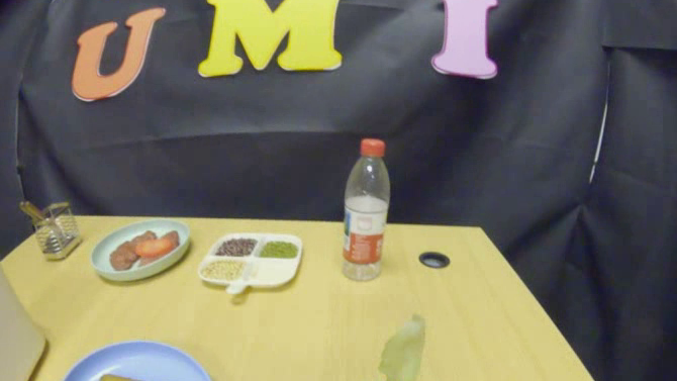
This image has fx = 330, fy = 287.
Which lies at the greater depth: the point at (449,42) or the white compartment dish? the point at (449,42)
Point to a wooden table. (307,328)
